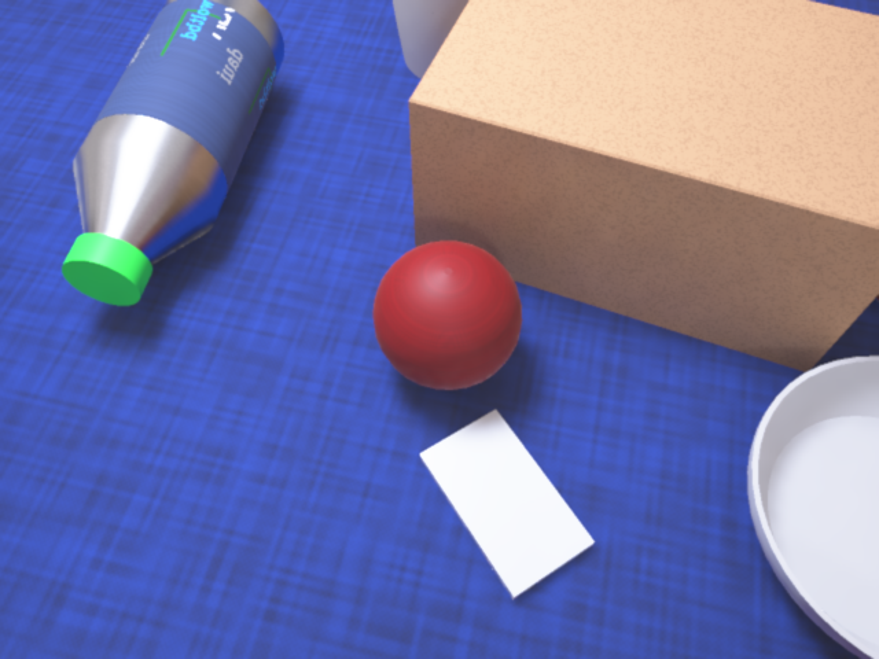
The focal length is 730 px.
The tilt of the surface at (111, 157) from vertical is 61°.
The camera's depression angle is 58°.
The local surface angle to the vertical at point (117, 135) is 84°.
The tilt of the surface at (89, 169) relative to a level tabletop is 41°.
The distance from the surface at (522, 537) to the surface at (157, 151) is 20.2 centimeters.
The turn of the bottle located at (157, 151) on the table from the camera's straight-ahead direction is 9°.
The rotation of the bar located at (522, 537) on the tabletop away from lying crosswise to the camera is 58°.
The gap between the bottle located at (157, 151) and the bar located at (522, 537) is 12.6 centimeters.
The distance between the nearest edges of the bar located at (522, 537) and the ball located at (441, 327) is 1.3 centimeters.
